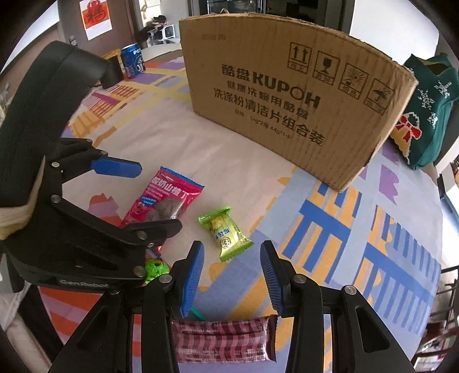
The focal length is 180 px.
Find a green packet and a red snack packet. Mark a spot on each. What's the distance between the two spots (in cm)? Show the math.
Green packet: at (230, 237), depth ≈ 13.8 cm
Red snack packet: at (171, 192), depth ≈ 15.7 cm
Difference across the image ≈ 6.6 cm
Depth difference = 15.7 − 13.8 = 1.9 cm
Distance = √(difference across the image² + depth difference²) = √(6.6² + 1.9²) = 6.9 cm
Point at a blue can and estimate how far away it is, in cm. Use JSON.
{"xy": [136, 64], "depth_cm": 34.3}
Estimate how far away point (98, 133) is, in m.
0.244
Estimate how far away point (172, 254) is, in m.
0.145
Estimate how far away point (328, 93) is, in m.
0.099
